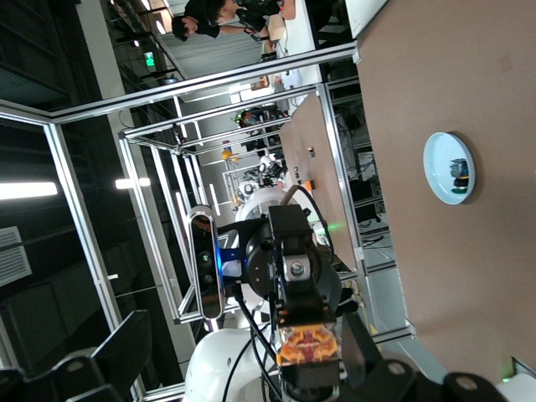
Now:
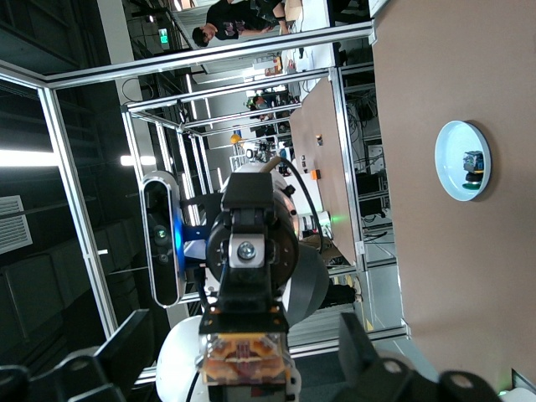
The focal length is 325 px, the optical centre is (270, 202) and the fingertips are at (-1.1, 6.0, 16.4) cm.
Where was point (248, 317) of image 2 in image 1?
[309, 315]
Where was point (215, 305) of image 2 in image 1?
[282, 308]
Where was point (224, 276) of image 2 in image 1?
[284, 288]
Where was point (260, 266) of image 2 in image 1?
[308, 278]
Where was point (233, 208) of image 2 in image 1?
[281, 236]
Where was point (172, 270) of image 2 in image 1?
[215, 288]
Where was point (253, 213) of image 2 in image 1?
[297, 239]
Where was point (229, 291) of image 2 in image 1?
[291, 298]
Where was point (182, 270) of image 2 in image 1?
[223, 287]
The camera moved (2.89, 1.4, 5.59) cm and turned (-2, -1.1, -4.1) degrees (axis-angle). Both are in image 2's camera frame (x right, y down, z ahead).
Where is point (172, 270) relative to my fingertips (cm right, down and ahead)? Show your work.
Same point in image 1: (215, 288)
Lens distortion: small
Without the rotation = (215, 288) rotated by (2, 1.1, 4.1) degrees = (216, 272)
Parallax in x = 216 - 172 = 44 px
Pixels from centre = 216 - 270 = -54 px
Depth = (focal length * move right - pixels from centre * move ahead) / parallax = (325 * 2.89 - (-54) * 5.59) / 44 = (939.25 - (-301.86)) / 44 = 1241.11 / 44 = 28.2 cm
Right of the camera = (x - centre x) * depth / focal length = (172 - 270) * 28.2 / 325 = -8.5 cm
Down from the camera = (y - centre y) * depth / focal length = (270 - 202) * 28.2 / 325 = 5.9 cm
Offset = (right, down, depth) - fingertips = (-8.5, 5.9, 28.2) - (-1.1, 6.0, 16.4) = (-7.4, -0.1, 11.8) cm
Is that point where the fingertips would close? no
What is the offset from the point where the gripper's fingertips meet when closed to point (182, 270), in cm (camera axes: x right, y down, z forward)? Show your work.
Same point in image 1: (223, 287)
Lens distortion: small
Without the rotation = (223, 287) rotated by (2, 1.1, 4.1) degrees = (224, 271)
Parallax in x = 224 - 182 = 42 px
Pixels from centre = 224 - 270 = -46 px
Depth = (focal length * move right - pixels from centre * move ahead) / parallax = (325 * 2.89 - (-46) * 5.59) / 42 = (939.25 - (-257.14)) / 42 = 1196.39 / 42 = 28.5 cm
Right of the camera = (x - centre x) * depth / focal length = (182 - 270) * 28.5 / 325 = -7.7 cm
Down from the camera = (y - centre y) * depth / focal length = (270 - 202) * 28.5 / 325 = 6.0 cm
Offset = (right, down, depth) - fingertips = (-7.7, 6.0, 28.5) - (-1.1, 6.0, 16.4) = (-6.6, 0.0, 12.1) cm
Is that point where the fingertips would close? no
